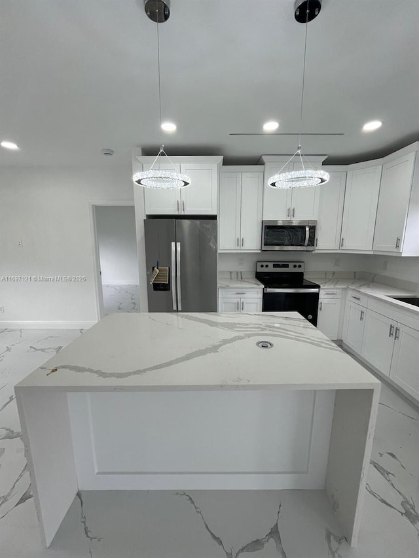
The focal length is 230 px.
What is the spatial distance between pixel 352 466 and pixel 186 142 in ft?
9.94

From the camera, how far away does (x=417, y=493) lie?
135 cm

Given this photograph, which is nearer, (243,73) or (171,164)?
(243,73)

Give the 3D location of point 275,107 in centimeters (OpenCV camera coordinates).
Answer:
(55, -144, 190)

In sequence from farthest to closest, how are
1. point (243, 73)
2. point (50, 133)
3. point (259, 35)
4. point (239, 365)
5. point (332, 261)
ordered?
point (332, 261), point (50, 133), point (243, 73), point (259, 35), point (239, 365)

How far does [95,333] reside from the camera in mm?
1345

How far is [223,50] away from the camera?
133cm

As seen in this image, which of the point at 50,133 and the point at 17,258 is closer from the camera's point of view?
the point at 50,133

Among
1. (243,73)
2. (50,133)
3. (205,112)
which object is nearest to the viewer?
(243,73)

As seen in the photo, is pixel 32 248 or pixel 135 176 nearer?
pixel 135 176

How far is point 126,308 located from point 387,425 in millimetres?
4473

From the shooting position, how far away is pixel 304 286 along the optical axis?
3.00 metres

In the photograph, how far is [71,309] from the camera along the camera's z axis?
3855 mm

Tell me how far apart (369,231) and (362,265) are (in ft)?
2.69

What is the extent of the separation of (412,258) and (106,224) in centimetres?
749

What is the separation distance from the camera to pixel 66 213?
3.60 meters

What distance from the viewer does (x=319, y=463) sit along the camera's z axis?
1.32 meters

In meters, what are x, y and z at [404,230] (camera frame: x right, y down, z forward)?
(2.15, -0.53, 2.48)

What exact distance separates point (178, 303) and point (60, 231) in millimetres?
2464

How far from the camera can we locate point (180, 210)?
2.81 meters

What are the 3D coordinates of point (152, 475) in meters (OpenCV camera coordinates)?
(-0.34, 1.16, 1.33)

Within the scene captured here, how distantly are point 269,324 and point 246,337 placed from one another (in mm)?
275

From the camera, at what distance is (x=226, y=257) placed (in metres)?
3.61
